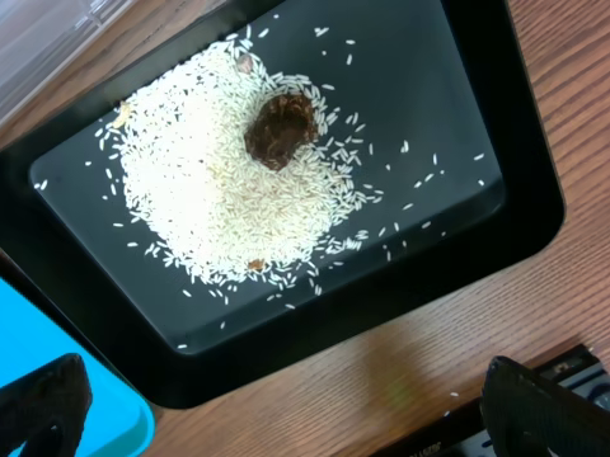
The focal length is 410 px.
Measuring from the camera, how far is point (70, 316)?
0.230m

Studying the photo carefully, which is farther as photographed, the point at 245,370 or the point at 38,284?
the point at 245,370

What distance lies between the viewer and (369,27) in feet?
0.701

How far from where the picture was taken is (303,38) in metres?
0.213

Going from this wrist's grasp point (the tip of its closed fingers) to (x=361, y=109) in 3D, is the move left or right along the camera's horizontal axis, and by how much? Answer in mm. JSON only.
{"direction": "right", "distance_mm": 36}

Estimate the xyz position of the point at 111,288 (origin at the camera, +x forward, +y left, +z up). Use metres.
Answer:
(0.265, 0.128, -0.040)

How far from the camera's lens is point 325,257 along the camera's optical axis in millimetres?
268

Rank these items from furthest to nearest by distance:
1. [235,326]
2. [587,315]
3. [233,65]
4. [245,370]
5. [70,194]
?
1. [587,315]
2. [235,326]
3. [245,370]
4. [70,194]
5. [233,65]

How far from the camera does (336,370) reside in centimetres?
31.4

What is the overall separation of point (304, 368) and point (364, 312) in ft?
0.277

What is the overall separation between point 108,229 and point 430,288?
0.653 feet

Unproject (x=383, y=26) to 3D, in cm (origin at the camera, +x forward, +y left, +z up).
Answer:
(21.4, -4.0, 10.5)

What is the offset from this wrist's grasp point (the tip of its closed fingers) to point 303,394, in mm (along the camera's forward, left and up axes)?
(227, -3, -95)

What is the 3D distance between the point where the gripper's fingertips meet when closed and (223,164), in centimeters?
16.0

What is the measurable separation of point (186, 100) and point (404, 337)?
0.718 ft

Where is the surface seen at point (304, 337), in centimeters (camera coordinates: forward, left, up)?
(26.6, 0.1, -7.0)

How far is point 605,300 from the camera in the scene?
30.3 cm

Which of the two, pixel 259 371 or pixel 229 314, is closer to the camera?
pixel 259 371

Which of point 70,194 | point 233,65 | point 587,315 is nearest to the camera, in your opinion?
point 233,65

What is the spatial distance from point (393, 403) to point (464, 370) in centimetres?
6.1

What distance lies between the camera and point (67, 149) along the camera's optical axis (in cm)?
22.8

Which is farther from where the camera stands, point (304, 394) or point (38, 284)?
point (304, 394)

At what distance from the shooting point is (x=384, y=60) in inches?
8.71

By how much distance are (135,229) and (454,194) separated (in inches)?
7.80

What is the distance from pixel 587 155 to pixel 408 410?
0.225m

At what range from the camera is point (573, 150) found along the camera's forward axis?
0.253 m

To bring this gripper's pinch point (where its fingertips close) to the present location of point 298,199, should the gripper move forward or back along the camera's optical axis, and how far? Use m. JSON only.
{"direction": "forward", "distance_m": 0.149}
